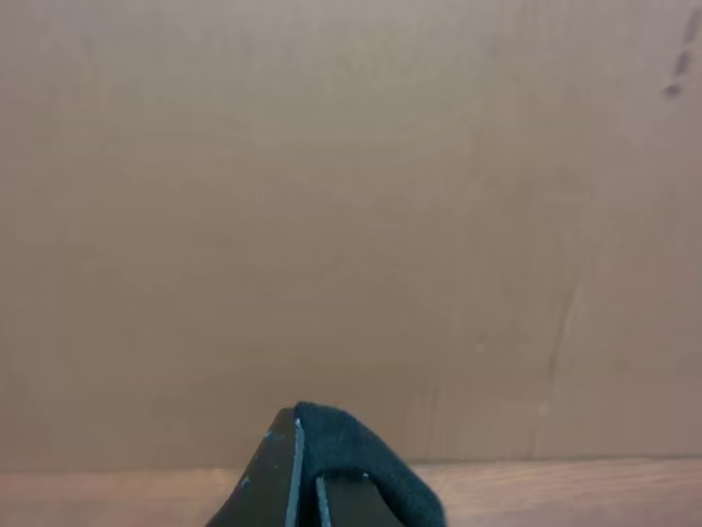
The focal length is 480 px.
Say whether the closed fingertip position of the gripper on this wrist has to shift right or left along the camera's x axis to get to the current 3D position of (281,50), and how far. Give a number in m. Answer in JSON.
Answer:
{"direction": "left", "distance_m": 0.053}

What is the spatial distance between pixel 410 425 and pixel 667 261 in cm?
36.8

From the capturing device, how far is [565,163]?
502 mm

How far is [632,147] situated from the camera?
1.649 feet

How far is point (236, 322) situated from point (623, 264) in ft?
1.476

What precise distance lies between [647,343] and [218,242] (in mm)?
537

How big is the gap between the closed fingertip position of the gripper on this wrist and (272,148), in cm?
39.7

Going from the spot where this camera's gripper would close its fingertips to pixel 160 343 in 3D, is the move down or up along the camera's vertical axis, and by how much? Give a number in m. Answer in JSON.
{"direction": "down", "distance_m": 0.063}

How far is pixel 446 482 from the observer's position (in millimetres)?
668

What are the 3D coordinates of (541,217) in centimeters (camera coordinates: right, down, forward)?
(20.3, -4.9, 52.7)

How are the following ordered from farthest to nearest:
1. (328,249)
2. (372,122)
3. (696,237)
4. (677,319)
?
(677,319) → (696,237) → (328,249) → (372,122)

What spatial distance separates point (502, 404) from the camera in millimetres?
653

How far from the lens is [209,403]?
0.611 m

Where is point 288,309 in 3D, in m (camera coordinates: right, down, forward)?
(-0.073, 0.053, 0.549)

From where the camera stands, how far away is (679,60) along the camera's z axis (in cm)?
46.9

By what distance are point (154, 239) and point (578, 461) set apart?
651 mm

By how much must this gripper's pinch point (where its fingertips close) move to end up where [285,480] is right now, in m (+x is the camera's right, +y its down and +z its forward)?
(0.000, -0.004, -0.030)

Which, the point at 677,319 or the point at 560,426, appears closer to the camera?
the point at 677,319

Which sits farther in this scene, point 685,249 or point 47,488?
point 47,488

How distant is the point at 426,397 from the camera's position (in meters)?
0.635

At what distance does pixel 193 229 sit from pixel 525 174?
0.348 meters

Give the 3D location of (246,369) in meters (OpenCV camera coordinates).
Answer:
(-0.132, 0.133, 0.587)

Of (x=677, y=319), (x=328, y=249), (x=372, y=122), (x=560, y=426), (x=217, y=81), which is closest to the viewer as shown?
(x=217, y=81)

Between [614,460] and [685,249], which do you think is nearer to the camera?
[685,249]

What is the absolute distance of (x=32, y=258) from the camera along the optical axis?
1.597ft

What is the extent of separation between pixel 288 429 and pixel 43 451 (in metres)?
0.745

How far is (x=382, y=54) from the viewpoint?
16.99 inches
